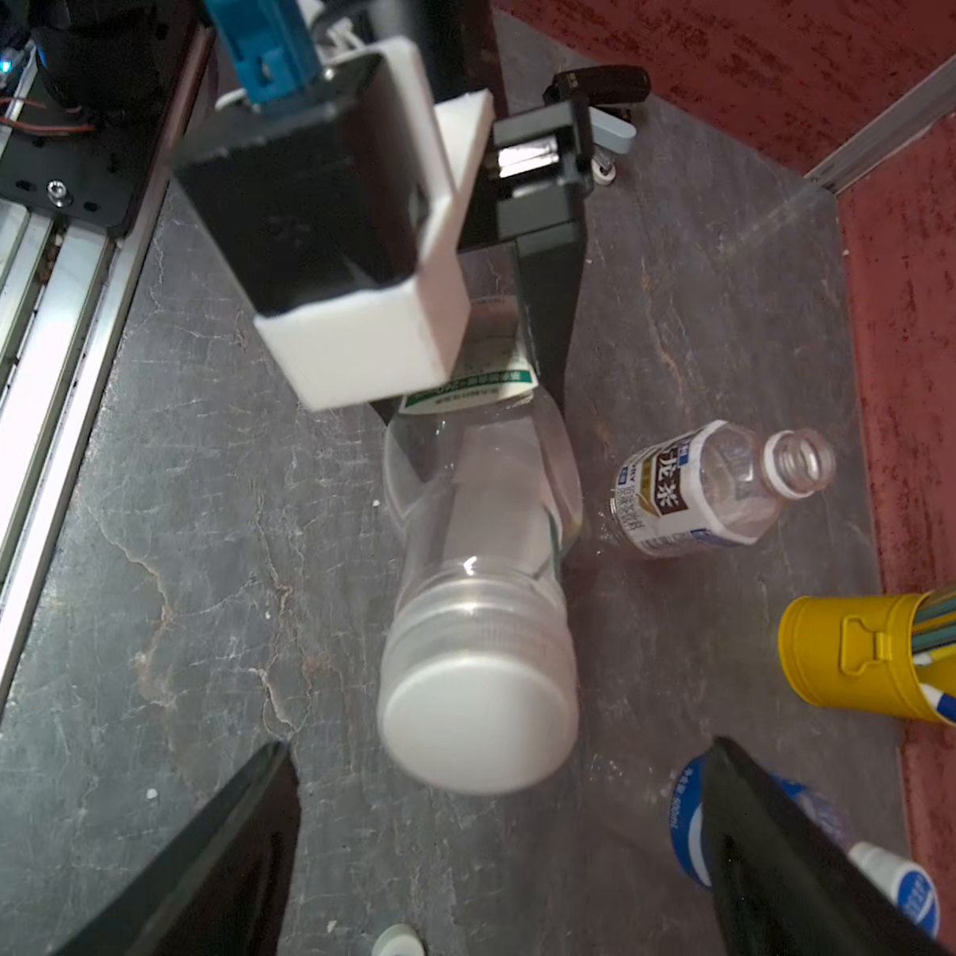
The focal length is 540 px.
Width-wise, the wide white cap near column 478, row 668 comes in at 37 mm.
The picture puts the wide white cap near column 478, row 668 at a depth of 97 mm.
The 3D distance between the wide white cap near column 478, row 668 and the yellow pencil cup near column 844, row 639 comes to 450 mm.
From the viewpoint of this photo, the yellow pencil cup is 432 mm away.
